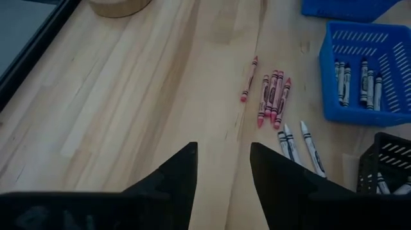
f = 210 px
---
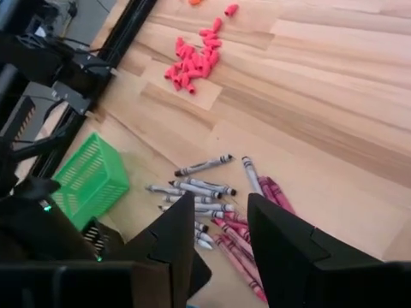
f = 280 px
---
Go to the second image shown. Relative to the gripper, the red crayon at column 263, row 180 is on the right.
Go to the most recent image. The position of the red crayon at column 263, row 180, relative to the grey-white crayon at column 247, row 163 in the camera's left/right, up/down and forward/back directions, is 14 millimetres right, 18 millimetres down and 20 millimetres back.
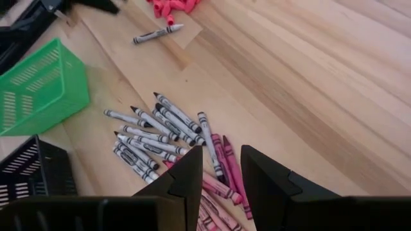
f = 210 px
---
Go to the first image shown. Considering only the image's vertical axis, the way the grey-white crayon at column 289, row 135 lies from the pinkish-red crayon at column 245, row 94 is down.
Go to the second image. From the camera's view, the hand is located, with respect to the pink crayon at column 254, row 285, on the left.
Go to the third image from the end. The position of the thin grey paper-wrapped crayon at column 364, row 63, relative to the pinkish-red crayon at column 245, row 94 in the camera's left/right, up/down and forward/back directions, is 195 millimetres right, 52 millimetres up and 9 millimetres forward.
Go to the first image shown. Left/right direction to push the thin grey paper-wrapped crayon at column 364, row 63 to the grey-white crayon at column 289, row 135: left.
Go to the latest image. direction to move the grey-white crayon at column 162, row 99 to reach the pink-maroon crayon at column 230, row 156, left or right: right
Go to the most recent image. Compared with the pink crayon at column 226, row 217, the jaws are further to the left in the image.
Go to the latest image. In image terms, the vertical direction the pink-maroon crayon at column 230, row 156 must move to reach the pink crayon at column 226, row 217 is down.
